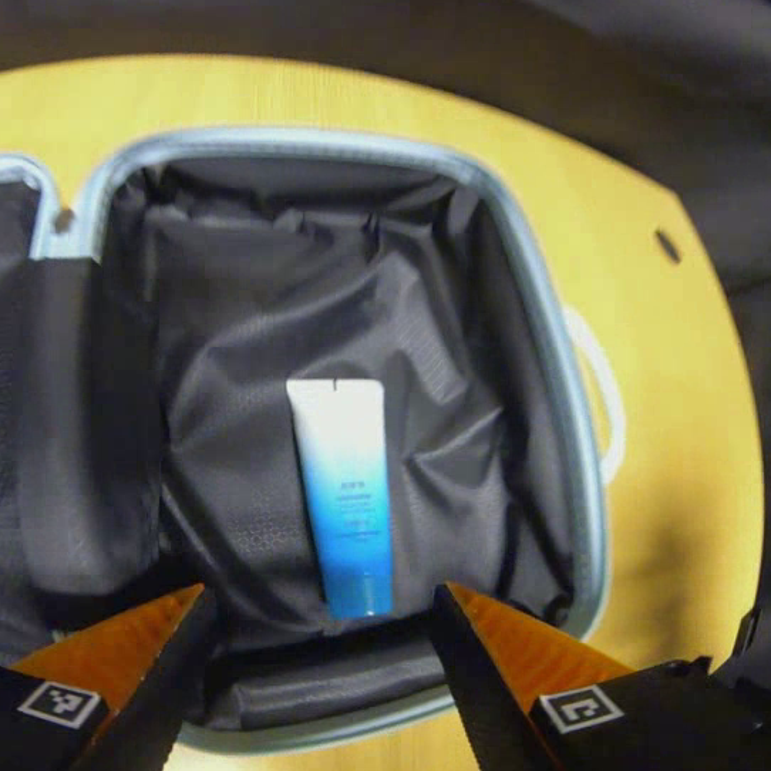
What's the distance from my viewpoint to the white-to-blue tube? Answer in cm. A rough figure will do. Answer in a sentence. Its depth is about 20 cm.
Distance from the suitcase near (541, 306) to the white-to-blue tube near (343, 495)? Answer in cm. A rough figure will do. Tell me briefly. 14 cm or so.
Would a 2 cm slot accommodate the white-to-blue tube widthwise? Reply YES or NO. NO
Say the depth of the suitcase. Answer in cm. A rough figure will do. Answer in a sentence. The depth is 20 cm.
